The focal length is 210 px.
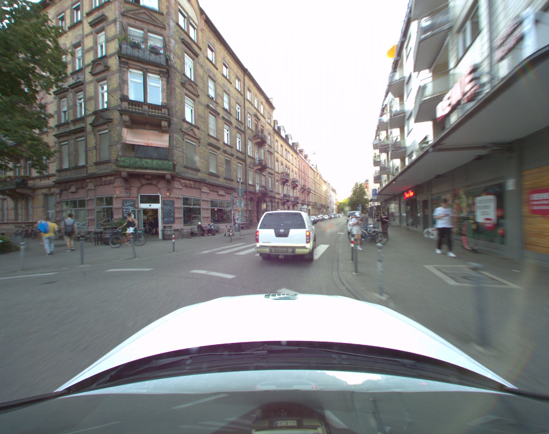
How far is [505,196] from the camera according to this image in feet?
20.2

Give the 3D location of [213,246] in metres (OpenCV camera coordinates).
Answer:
(-3.66, 1.70, 11.55)

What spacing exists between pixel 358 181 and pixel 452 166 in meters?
64.3

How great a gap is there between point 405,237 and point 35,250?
67.7 feet

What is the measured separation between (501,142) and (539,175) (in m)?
1.50

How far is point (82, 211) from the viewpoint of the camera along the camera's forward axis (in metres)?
15.3

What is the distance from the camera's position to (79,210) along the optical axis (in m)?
15.2

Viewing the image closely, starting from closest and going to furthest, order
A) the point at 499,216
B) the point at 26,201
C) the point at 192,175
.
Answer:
1. the point at 499,216
2. the point at 192,175
3. the point at 26,201

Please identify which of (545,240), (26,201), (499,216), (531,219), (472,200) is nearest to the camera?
(545,240)

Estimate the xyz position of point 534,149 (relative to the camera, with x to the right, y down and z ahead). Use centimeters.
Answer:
(654, -168, 525)

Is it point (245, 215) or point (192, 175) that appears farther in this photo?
point (245, 215)

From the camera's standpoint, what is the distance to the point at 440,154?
7.56 meters

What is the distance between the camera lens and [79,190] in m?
15.1

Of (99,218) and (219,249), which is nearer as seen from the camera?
(219,249)

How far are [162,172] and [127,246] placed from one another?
501 cm

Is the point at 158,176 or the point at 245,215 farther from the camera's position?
the point at 245,215

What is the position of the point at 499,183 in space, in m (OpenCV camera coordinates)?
(7.03, -1.01, 6.53)

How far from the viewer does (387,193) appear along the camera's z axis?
21.9 m

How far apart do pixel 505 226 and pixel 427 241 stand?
402 cm

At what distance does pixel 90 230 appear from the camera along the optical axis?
14.2 meters

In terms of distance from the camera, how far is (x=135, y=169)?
12888 millimetres

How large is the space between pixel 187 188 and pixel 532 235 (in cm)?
1715

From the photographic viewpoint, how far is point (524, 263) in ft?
17.4
